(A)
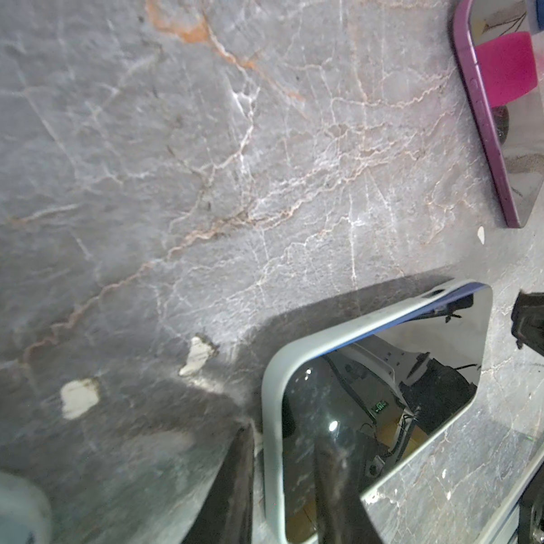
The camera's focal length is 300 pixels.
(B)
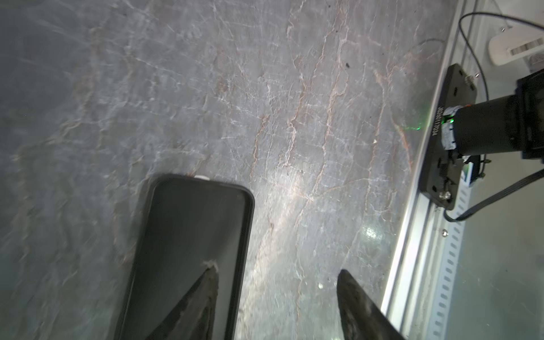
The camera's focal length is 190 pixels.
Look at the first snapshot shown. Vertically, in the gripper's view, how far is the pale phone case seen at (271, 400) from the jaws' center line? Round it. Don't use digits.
up: one centimetre

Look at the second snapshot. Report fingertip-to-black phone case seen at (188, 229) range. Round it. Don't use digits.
eight centimetres

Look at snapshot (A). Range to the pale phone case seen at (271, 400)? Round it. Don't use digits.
ten centimetres

